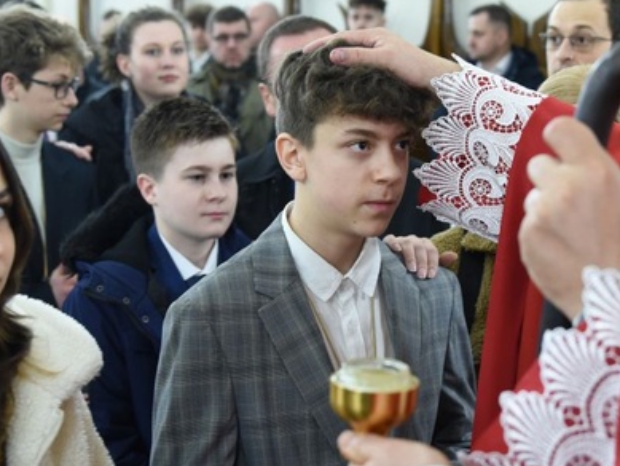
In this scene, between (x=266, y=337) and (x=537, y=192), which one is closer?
(x=537, y=192)

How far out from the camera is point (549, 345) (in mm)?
1200

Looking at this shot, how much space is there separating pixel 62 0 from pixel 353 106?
1076cm

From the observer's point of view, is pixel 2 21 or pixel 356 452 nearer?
pixel 356 452

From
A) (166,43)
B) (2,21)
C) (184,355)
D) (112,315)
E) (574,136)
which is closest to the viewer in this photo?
(574,136)

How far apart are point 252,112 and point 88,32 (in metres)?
7.06

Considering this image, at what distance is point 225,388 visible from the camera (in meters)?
1.88

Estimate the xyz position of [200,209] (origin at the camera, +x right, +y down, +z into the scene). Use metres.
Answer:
(-0.29, -0.06, 2.93)

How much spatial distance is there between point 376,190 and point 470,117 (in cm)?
23

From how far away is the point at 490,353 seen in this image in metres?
1.80

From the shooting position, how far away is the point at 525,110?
6.65 feet

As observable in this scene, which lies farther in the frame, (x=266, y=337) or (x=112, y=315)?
(x=112, y=315)

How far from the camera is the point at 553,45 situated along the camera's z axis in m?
4.11

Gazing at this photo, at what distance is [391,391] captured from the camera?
1124 mm

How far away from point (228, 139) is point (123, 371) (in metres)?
0.77

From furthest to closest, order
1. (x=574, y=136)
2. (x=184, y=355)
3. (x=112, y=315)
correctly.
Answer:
(x=112, y=315) → (x=184, y=355) → (x=574, y=136)

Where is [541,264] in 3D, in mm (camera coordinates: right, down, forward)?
(254, 34, 1174)

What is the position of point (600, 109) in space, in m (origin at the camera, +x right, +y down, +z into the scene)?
(0.33, -0.14, 1.20)

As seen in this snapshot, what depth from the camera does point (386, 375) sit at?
1.15 m

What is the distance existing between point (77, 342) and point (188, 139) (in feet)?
3.94

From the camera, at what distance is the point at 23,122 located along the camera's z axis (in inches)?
152

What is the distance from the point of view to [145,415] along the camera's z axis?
2.66 meters

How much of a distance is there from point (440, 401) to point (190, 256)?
104 cm
